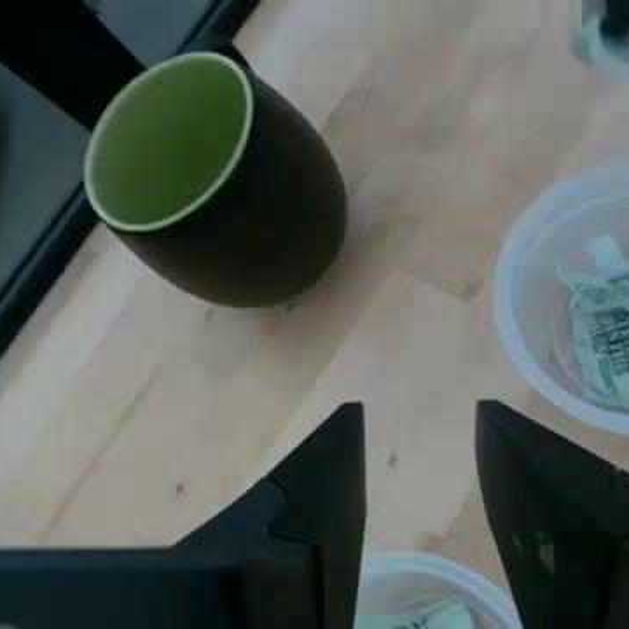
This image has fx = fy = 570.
width of the green mug in scene (mm)	120
the green mug z-depth (mm)	215
